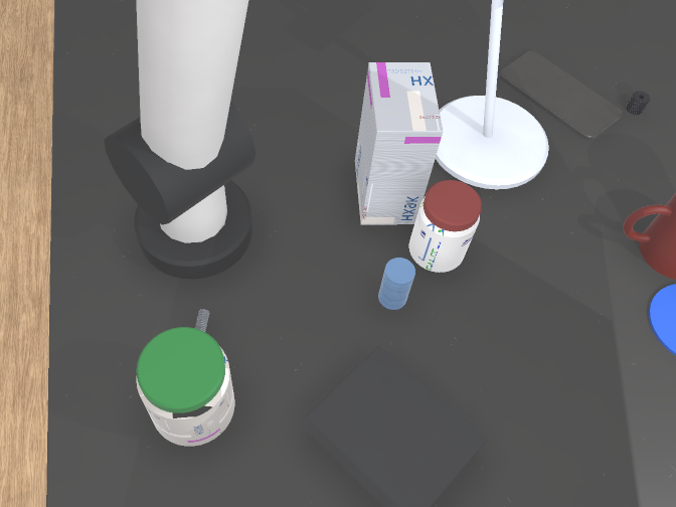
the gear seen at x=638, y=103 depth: 91.6 centimeters
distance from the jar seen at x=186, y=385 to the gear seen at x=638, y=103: 70.0 centimeters
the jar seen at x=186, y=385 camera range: 57.4 centimeters
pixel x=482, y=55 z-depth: 97.5 centimeters
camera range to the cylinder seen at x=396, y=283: 69.8 centimeters
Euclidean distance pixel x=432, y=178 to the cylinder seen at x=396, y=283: 20.3 centimeters
